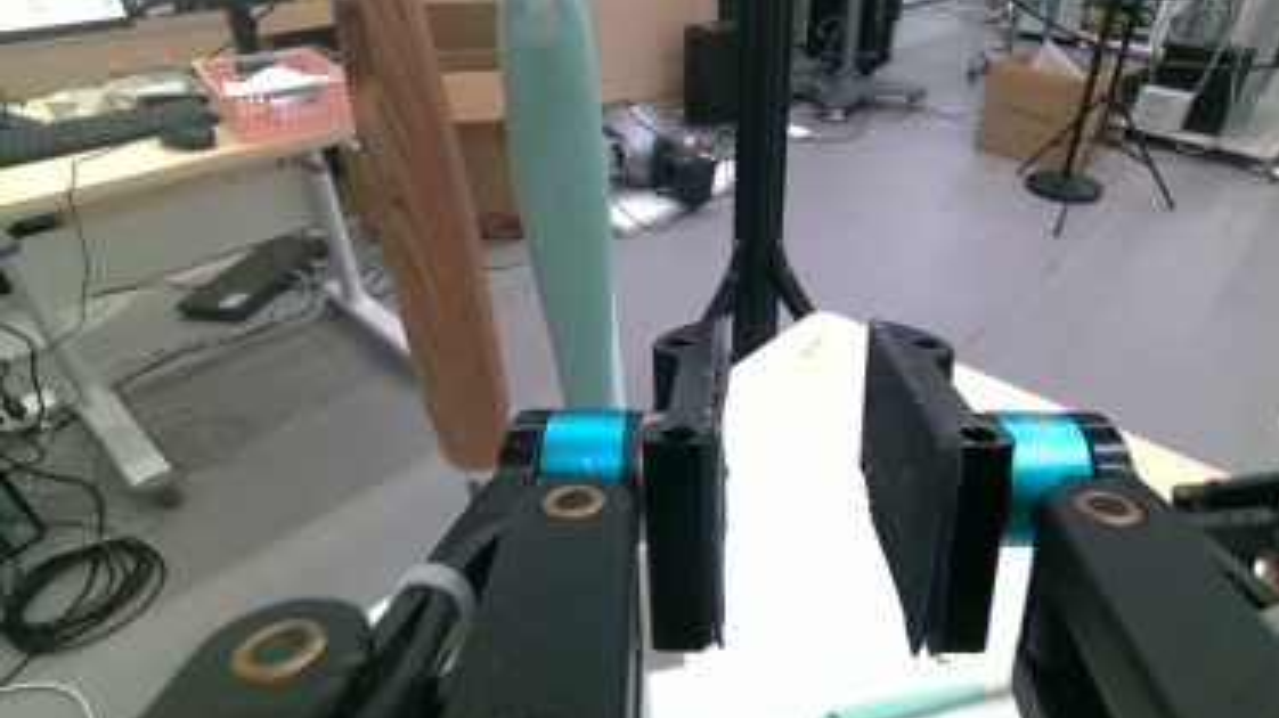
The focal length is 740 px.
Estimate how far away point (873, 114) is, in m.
3.476
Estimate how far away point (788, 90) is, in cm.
143.8
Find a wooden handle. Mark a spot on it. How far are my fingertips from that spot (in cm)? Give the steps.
Where the fingertips would meet: at (794, 389), depth: about 11.2 cm
Wooden handle: at (384, 35), depth: about 12.4 cm
Forward = object depth - fingertip depth = 12.4 - 11.2 = 1.2 cm
Right of the fingertips: about -6.8 cm
Down from the fingertips: about -5.9 cm
Straight-line distance = sqrt(forward^2 + right^2 + down^2) = sqrt(1.2^2 + (-6.8)^2 + (-5.9)^2) = 9.1 cm
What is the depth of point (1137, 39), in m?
3.221
